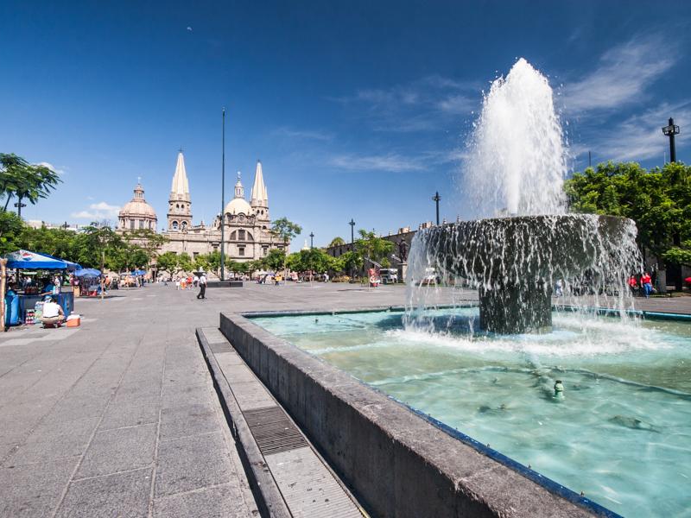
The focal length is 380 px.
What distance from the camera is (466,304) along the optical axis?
49.3ft

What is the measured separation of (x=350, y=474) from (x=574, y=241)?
5.81 meters

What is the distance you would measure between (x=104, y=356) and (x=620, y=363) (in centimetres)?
806

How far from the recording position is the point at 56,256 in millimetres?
40786

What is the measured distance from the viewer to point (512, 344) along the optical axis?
20.5 feet

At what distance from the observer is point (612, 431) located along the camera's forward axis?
295cm

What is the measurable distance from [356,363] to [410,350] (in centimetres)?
118

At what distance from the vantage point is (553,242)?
6.47 meters

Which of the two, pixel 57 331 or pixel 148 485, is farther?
pixel 57 331

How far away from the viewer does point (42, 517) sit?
2227 mm

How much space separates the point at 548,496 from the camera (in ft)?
4.41

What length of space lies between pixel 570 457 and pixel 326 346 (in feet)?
13.9

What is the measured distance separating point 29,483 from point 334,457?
2.16m

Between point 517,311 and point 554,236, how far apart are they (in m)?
1.61

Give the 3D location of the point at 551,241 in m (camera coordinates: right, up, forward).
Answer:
(3.45, 0.29, 6.46)

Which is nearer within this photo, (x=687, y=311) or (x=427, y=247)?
(x=427, y=247)

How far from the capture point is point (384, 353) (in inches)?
228

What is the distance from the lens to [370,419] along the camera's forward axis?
81.7 inches

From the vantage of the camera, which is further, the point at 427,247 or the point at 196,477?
the point at 427,247

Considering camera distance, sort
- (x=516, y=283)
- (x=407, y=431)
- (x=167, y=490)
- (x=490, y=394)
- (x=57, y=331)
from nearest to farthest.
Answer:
(x=407, y=431) → (x=167, y=490) → (x=490, y=394) → (x=516, y=283) → (x=57, y=331)

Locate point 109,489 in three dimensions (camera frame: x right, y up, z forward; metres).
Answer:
(-1.61, -1.58, 2.53)

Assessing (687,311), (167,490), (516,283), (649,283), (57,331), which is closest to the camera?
(167,490)

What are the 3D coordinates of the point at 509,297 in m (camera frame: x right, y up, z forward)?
(3.08, -0.73, 7.24)
